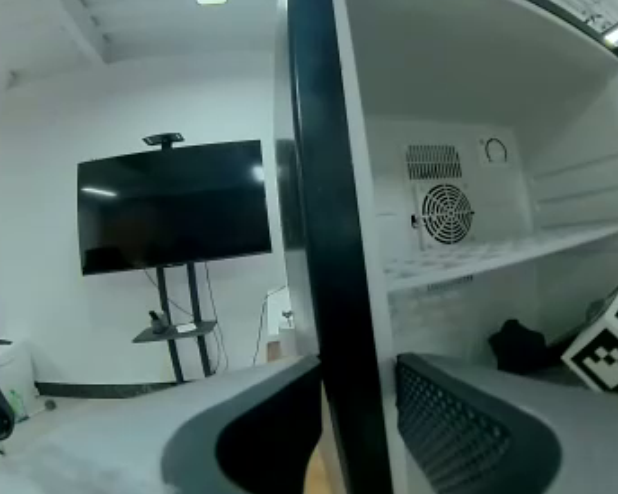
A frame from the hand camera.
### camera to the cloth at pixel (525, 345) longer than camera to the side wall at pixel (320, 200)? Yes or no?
Yes

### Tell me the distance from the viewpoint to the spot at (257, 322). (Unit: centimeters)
Around 197.3 centimeters.

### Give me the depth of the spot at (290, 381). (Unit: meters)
Somewhere near 0.081 meters.

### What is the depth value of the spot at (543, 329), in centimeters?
About 34.0 centimeters from the camera.

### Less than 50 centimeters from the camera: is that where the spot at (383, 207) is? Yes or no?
Yes

